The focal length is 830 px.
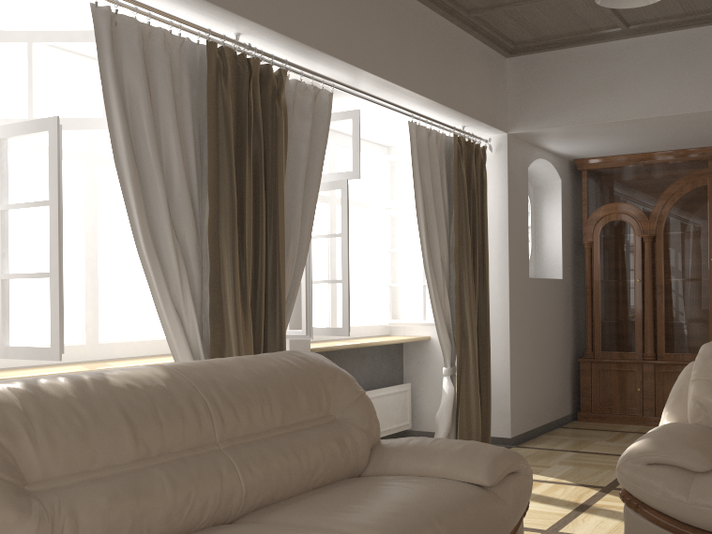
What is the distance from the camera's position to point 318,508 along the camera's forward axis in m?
2.46

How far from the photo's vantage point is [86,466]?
2.12m

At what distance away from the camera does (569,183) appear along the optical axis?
7296 mm

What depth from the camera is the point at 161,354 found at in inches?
178

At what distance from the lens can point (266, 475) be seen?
255 cm

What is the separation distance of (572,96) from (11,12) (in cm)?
372

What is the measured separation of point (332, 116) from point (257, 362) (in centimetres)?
248

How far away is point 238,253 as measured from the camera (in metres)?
3.68

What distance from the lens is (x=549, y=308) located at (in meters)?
6.77

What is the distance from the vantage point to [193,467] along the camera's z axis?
2.35 m

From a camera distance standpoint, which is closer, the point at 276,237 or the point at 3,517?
the point at 3,517

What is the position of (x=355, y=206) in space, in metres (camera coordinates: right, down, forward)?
(0.00, -0.45, 6.19)

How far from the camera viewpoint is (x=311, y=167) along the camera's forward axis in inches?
170

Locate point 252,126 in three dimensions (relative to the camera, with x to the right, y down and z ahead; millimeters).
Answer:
(-465, -634, 3828)

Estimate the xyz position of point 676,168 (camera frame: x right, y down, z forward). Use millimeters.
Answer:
(2666, -824, 6805)

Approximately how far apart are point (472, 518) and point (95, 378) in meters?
1.22

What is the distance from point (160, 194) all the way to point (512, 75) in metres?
3.50

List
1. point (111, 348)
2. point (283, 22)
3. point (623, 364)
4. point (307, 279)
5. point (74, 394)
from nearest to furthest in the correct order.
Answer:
point (74, 394) → point (283, 22) → point (111, 348) → point (307, 279) → point (623, 364)

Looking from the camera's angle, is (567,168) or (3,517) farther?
(567,168)

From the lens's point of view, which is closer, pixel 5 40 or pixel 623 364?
pixel 5 40

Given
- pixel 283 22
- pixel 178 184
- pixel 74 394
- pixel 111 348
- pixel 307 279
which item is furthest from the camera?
pixel 307 279

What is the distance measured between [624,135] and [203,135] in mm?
3684

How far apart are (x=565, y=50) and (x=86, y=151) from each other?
3.42 metres
